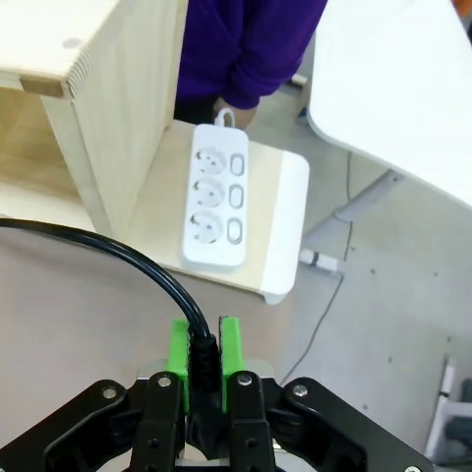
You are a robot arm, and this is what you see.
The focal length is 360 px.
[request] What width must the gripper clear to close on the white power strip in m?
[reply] Approximately 0.068 meters.
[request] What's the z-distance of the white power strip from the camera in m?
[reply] I'd estimate 0.390 meters.
